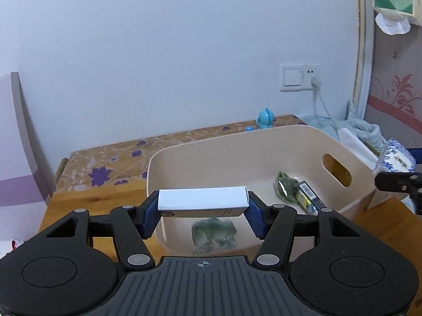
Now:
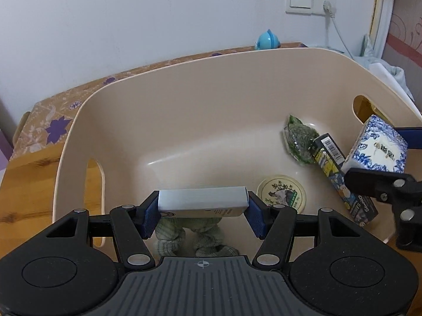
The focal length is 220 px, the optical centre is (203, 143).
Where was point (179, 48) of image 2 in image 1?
[197, 121]
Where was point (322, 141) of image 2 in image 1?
[300, 185]
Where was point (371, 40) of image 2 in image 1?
[354, 103]
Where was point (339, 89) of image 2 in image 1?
[313, 151]
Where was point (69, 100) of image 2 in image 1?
[107, 155]
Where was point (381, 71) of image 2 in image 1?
[346, 133]
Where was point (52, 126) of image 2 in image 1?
[94, 172]
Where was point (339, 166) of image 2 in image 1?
[312, 200]
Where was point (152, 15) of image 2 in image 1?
[178, 94]
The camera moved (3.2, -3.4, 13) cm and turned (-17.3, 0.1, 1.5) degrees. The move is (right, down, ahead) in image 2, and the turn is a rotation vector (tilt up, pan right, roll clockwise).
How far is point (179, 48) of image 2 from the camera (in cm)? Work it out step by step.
Same point in image 1: (197, 121)
Lens distortion: too large to triangulate
Depth by eye: about 47.2 cm
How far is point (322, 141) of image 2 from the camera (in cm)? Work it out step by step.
Same point in image 1: (300, 185)
Lens distortion: too large to triangulate
Depth by eye: about 21.8 cm
